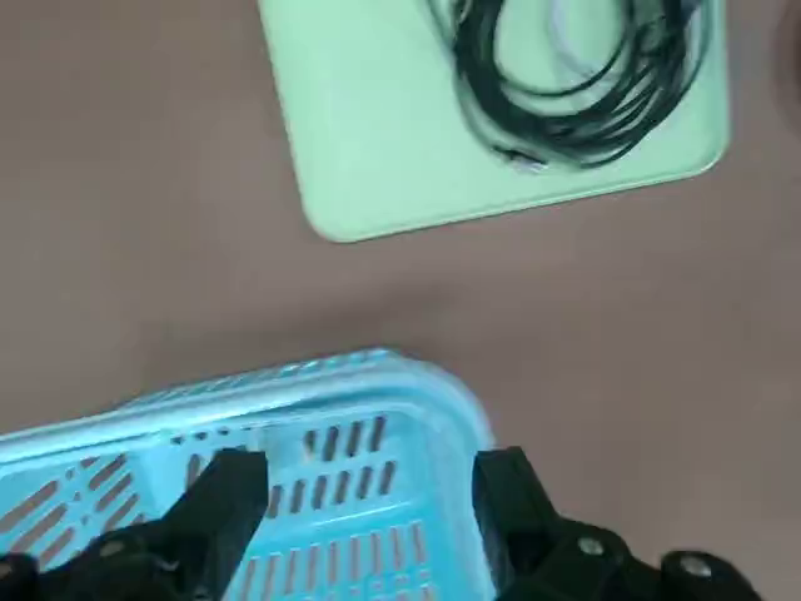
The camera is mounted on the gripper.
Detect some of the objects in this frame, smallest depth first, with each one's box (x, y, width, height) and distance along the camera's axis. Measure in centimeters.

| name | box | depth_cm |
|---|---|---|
| black coiled cable | [428, 0, 283, 170] | 40.6 |
| light green tray | [260, 0, 470, 242] | 41.2 |
| blue plastic basket | [0, 351, 493, 250] | 46.0 |

